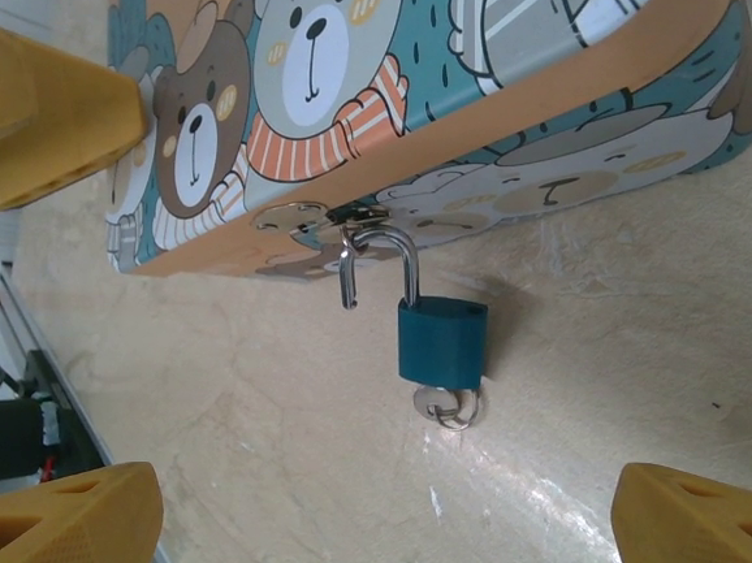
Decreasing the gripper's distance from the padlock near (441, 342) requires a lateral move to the right.
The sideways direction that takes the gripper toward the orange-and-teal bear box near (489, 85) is right.
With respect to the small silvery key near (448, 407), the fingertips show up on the left side of the frame.
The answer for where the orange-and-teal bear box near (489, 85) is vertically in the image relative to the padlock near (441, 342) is up.
